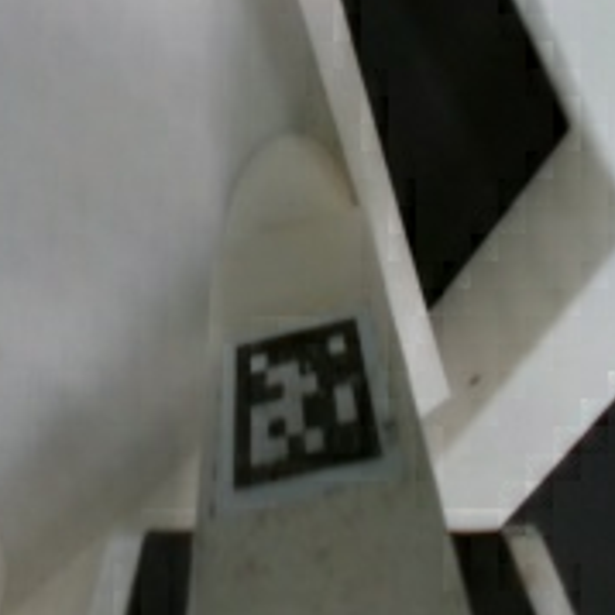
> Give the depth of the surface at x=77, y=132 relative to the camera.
about 13.0 cm
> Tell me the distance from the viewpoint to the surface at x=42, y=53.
about 12.4 cm
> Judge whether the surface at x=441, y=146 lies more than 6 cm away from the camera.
yes
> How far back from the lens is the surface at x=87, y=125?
about 13.0 cm
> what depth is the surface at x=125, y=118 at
about 13.0 cm
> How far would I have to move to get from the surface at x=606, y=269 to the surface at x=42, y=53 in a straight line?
about 12.8 cm
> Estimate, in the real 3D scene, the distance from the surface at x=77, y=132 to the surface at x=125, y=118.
about 1.2 cm
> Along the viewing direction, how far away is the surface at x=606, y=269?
about 11.8 cm
